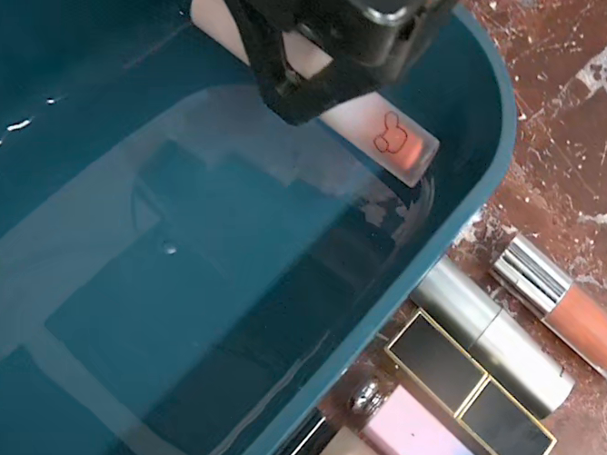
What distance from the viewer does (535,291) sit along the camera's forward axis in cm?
25.0

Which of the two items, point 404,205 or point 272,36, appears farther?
point 404,205

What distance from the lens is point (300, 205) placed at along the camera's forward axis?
0.271 metres

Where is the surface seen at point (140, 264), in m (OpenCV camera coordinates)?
(-0.058, 0.015, 0.257)

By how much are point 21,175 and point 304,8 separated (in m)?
0.168

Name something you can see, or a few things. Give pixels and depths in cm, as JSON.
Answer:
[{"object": "pale pink lipstick", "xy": [394, 145], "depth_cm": 25.5}]

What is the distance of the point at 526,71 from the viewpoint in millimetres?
316

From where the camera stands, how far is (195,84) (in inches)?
11.38

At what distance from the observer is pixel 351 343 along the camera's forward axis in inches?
7.20

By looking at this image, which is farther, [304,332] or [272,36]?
[304,332]

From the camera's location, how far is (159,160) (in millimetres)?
274

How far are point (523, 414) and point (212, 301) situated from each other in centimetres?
12.9

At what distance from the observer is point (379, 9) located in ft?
0.410

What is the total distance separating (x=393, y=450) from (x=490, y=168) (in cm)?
10.4

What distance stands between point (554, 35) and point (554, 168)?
7.7cm

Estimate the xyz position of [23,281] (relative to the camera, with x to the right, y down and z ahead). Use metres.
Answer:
(-0.096, 0.021, 0.251)

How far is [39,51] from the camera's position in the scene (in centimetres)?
26.9

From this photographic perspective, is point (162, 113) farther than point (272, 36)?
Yes
